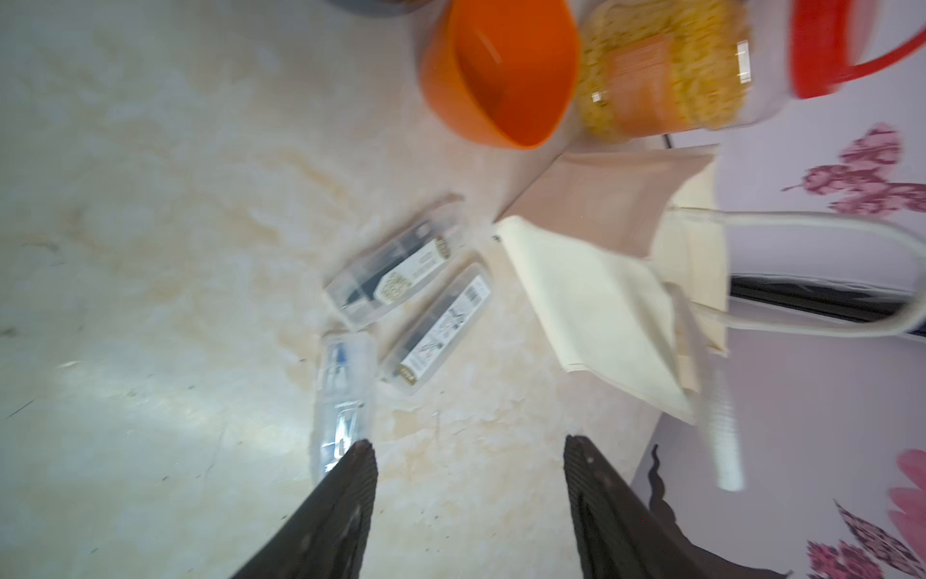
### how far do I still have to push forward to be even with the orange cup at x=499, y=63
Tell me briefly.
Still 28.2 cm.

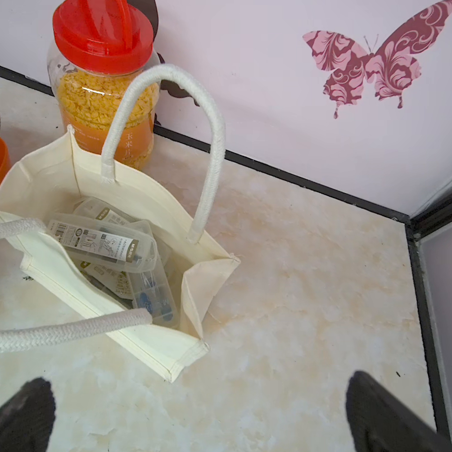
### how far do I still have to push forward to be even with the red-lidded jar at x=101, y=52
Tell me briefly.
Still 29.7 cm.

